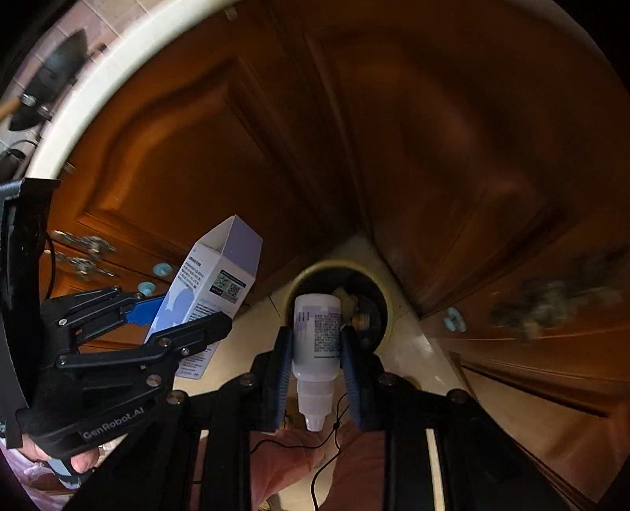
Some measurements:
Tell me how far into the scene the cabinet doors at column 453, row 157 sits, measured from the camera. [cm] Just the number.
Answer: 12.0
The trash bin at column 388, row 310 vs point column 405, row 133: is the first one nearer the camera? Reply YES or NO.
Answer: NO
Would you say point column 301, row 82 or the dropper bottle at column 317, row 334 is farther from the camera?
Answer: point column 301, row 82
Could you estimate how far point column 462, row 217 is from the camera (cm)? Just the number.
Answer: 15.5
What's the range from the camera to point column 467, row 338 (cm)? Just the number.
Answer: 28.5
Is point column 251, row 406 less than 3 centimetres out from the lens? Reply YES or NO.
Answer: NO
